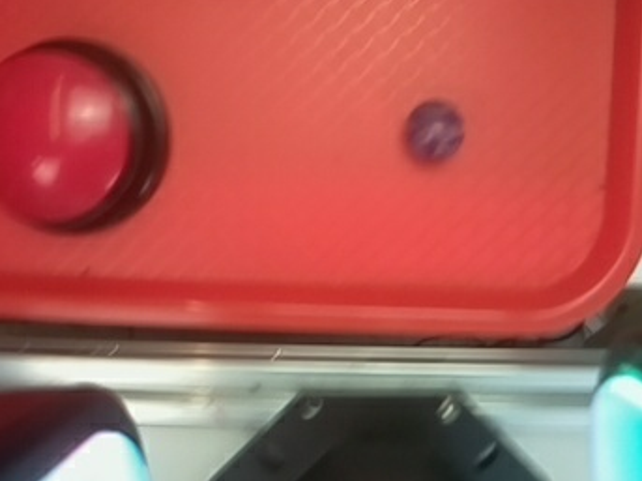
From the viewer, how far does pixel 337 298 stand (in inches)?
11.36

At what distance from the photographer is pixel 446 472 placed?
25.8 cm

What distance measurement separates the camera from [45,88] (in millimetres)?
258

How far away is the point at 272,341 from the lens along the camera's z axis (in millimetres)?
291

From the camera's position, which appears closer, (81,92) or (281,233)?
(81,92)

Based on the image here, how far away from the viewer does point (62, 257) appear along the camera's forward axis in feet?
0.98

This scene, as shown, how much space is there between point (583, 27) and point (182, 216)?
0.683 feet

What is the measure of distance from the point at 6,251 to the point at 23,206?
0.04m

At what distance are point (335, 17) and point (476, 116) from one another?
7.9 centimetres

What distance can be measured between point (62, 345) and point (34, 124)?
0.342ft

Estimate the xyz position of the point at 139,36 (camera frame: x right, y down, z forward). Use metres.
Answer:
(-0.084, -0.094, 0.285)

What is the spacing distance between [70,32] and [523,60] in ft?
0.69

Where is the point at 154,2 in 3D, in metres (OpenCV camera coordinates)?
(-0.077, -0.109, 0.282)

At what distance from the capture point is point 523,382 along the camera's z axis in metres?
0.28

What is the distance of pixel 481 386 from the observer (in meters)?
0.28

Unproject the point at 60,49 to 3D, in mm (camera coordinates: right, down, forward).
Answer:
(-113, -82, 267)

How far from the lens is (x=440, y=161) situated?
0.935ft

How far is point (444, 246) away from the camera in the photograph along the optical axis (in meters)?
0.29

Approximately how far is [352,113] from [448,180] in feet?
0.18
